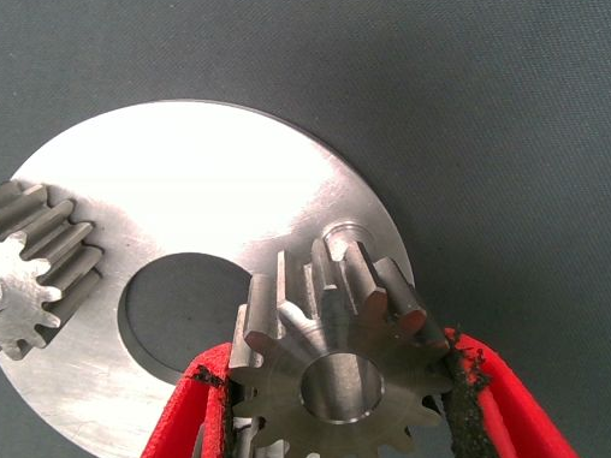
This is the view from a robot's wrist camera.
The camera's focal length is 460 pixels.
the spot at [599, 242] distance from lens ... 0.144 m.
the plate near [208, 174] z-depth ... 0.126 m.
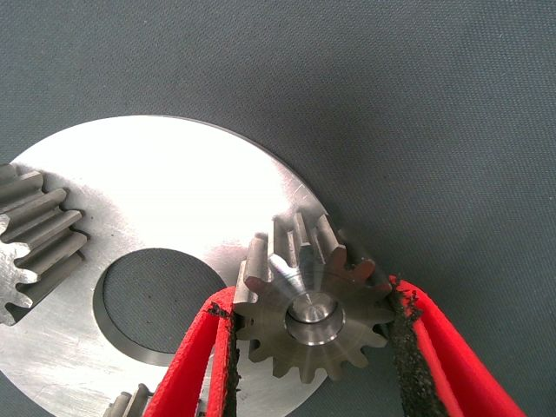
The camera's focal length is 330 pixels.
the plate near [174, 182] distance from lens ... 0.107 m.
the smaller gear near [311, 314] z-depth ... 0.090 m.
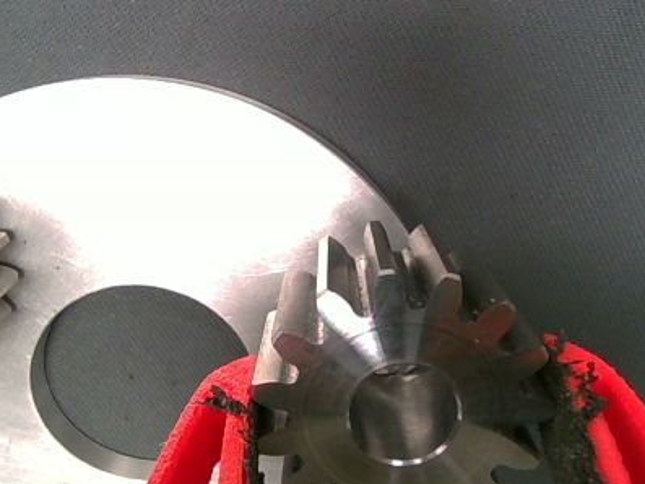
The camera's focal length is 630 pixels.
the smaller gear near [405, 408] distance from lens ... 0.092 m.
the round metal plate near [142, 224] z-depth ... 0.129 m.
